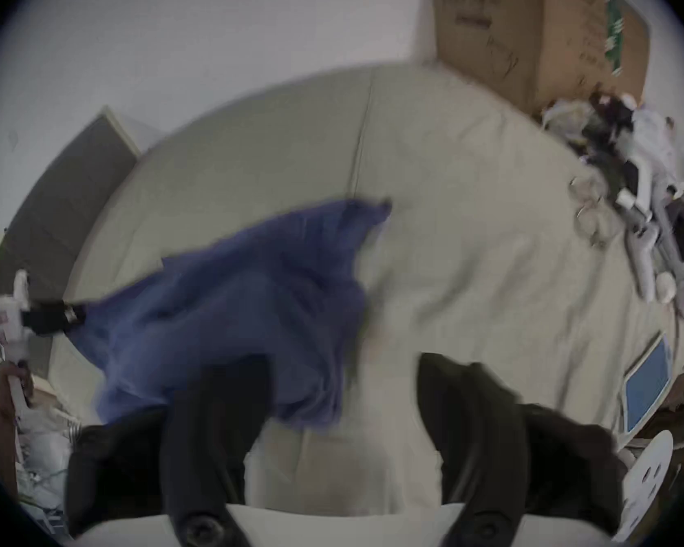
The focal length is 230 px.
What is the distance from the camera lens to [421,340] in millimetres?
174

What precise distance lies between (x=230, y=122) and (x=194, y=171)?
0.213 metres

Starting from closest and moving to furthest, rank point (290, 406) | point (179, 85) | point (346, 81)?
point (290, 406) < point (346, 81) < point (179, 85)

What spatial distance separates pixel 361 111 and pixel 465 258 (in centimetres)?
33.5

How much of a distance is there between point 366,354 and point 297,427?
86 millimetres

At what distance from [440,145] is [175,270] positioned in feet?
1.330

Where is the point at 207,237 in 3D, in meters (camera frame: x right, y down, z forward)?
(-0.188, -0.049, 0.285)

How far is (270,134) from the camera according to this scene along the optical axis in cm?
38.3

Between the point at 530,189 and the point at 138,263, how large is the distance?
2.010 ft

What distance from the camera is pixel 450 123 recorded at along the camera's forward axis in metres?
0.296

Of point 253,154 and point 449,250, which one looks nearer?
point 449,250

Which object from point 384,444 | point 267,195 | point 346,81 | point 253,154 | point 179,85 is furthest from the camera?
point 179,85

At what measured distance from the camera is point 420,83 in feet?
1.271

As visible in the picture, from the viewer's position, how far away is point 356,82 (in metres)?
0.443

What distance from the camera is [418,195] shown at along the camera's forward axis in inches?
9.43

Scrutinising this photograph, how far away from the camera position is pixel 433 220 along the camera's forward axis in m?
0.221

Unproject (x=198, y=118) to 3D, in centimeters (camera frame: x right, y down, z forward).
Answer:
(-57.2, -60.4, 65.8)

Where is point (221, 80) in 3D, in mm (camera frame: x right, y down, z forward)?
(-502, -785, 641)

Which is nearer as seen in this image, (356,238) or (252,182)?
(356,238)

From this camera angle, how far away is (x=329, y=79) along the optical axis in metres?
0.492

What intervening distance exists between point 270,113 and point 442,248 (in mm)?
505

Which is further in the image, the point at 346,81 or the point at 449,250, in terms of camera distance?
the point at 346,81

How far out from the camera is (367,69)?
49.2cm
